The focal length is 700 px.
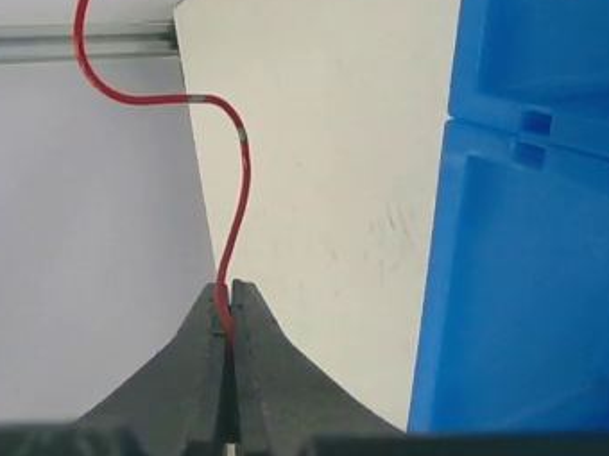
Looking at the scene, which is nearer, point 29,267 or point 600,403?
point 600,403

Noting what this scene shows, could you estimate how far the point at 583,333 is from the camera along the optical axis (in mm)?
330

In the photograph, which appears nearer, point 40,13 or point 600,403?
point 600,403

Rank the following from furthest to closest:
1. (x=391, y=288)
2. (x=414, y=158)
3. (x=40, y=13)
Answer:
(x=40, y=13) > (x=391, y=288) > (x=414, y=158)

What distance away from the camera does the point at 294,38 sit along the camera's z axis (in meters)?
0.51

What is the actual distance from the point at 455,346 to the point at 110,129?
1.675 ft

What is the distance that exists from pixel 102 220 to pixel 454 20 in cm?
42.9

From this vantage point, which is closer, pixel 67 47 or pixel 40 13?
pixel 40 13

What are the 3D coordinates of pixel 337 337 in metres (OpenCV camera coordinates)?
(0.024, 0.081, 0.525)

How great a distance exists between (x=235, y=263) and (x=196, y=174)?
0.500ft

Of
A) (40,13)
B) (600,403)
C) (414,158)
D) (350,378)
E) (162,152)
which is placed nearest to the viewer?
(600,403)

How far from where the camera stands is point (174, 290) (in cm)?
72.9

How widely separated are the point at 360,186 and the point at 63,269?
1.113 feet

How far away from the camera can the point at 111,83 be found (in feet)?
2.31

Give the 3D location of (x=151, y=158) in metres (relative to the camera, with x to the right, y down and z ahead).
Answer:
(-0.161, -0.073, 0.722)

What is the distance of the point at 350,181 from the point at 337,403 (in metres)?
0.40

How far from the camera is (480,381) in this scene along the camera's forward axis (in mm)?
300

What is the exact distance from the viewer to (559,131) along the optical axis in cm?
21.8

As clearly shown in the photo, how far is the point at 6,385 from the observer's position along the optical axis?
62.9 cm

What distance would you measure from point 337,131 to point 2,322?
1.218 feet

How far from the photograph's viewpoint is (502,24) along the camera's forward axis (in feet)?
0.77

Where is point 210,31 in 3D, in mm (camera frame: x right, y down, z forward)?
(-83, -173, 604)

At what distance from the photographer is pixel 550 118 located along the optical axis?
8.67 inches
